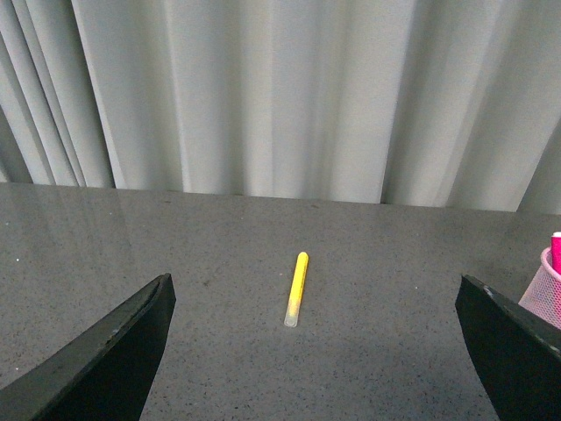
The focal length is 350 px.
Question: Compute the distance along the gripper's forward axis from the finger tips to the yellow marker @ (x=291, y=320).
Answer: Around 226mm forward.

